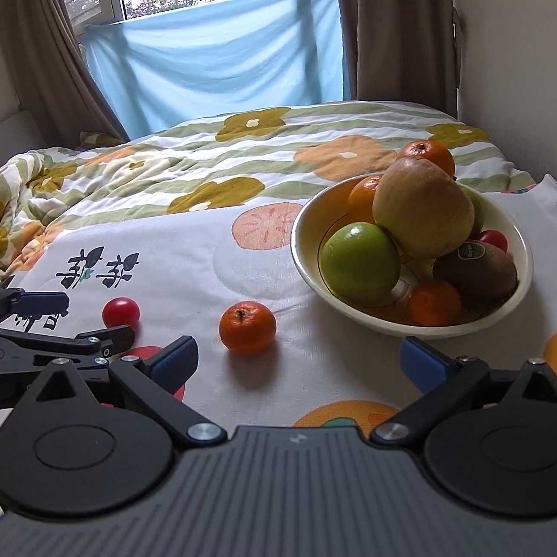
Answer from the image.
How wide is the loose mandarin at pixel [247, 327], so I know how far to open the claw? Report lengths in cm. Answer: 3.9 cm
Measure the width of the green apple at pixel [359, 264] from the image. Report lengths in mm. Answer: 54 mm
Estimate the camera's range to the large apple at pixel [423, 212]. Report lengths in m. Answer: 0.185 m
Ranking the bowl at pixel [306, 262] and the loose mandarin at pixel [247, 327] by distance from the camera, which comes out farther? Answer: The bowl
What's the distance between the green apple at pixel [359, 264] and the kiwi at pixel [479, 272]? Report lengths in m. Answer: 0.085 m
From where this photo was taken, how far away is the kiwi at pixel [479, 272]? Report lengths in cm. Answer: 19.2 cm
